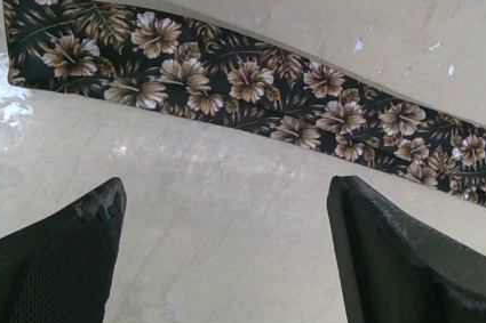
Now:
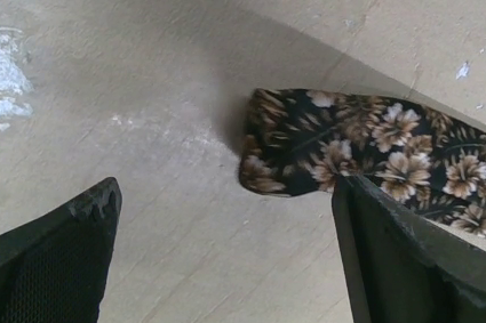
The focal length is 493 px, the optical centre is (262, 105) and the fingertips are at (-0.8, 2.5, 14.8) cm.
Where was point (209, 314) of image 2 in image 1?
[190, 261]
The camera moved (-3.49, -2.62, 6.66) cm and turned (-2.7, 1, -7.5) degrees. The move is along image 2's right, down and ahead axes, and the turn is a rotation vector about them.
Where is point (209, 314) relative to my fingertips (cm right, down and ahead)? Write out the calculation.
Same point in image 1: (190, 261)
Lens distortion: small
With the camera's turn undone = (190, 261) rotated by (2.7, -1, 7.5) degrees = (164, 225)
Shift in y = 225 - 314 = -89 px
Pixels from centre = 225 - 105 = 120 px
Depth = (focal length * move down - pixels from centre * move ahead) / shift = (493 * (-2.62) - 120 * 6.66) / (-89) = (-1291.66 - 799.2) / (-89) = -2090.86 / (-89) = 23.5 cm
Right of the camera = (x - centre x) * depth / focal length = (209 - 262) * 23.5 / 493 = -2.5 cm
Down from the camera = (y - centre y) * depth / focal length = (314 - 105) * 23.5 / 493 = 10.0 cm
Offset = (right, down, depth) - fingertips = (-2.5, 10.0, 23.5) - (-0.8, 2.5, 14.8) = (-1.7, 7.5, 8.7) cm
Between the fingers? no
